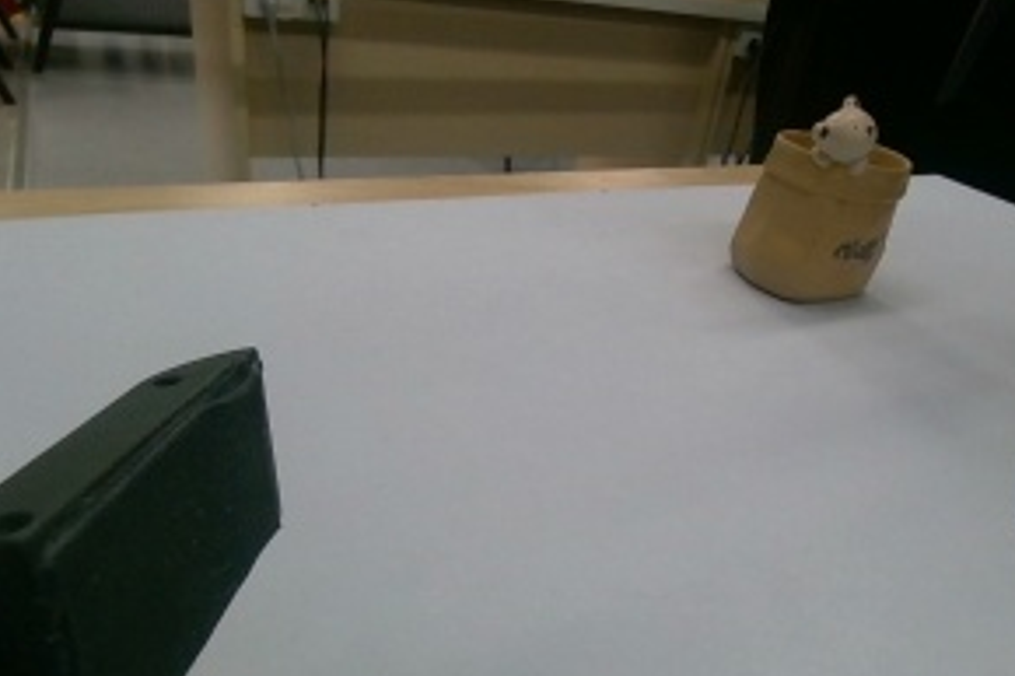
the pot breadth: 7.5 centimeters
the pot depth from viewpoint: 39.5 centimeters
